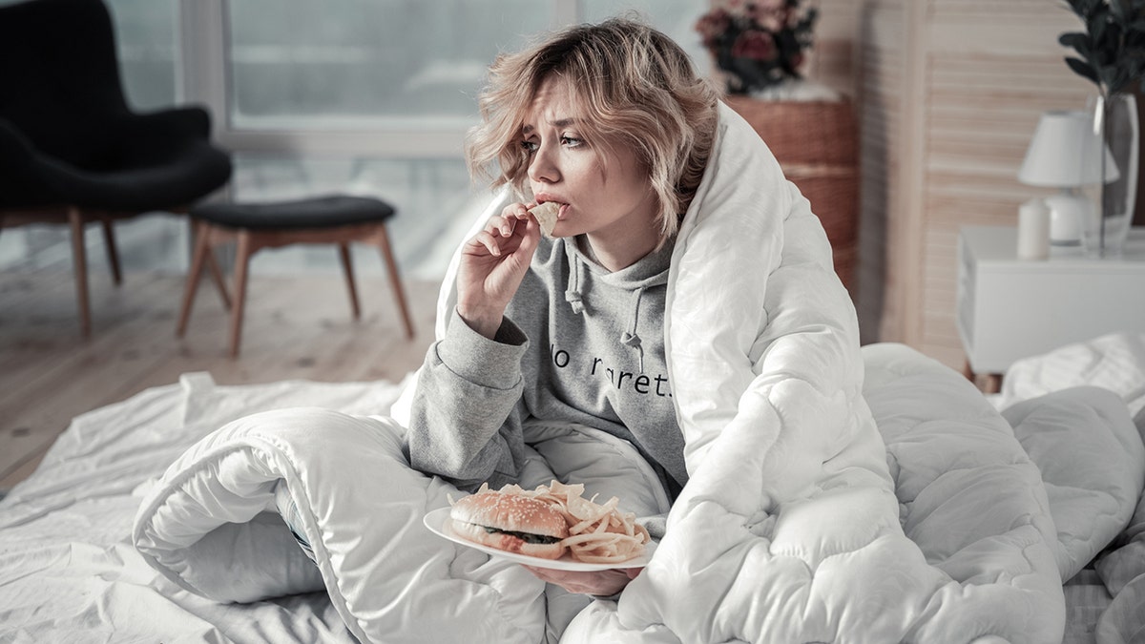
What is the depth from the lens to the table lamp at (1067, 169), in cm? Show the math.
Edge pixels: (1068, 112), (1068, 246)
True size across the line of sight ≈ 30.0 cm
Size in pixels = 246 - 112 = 134 px
Focal length ≈ 1250 px
Distance from the camera = focal length · true size / size in pixels = 1250 · 30.0 / 134 = 279.9 cm
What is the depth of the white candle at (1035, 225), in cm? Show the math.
Edge pixels: (1033, 198), (1032, 260)
True size across the line of sight ≈ 13.9 cm
Size in pixels = √((1033 - 1032)² + (260 - 198)²) = 62 px
Distance from the camera = focal length · true size / size in pixels = 1250 · 13.9 / 62 = 280.2 cm
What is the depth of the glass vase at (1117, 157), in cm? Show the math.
Edge pixels: (1115, 95), (1109, 254)
True size across the line of sight ≈ 35.7 cm
Size in pixels = √((1115 - 1109)² + (254 - 95)²) = 159 px
Distance from the camera = focal length · true size / size in pixels = 1250 · 35.7 / 159 = 280.7 cm
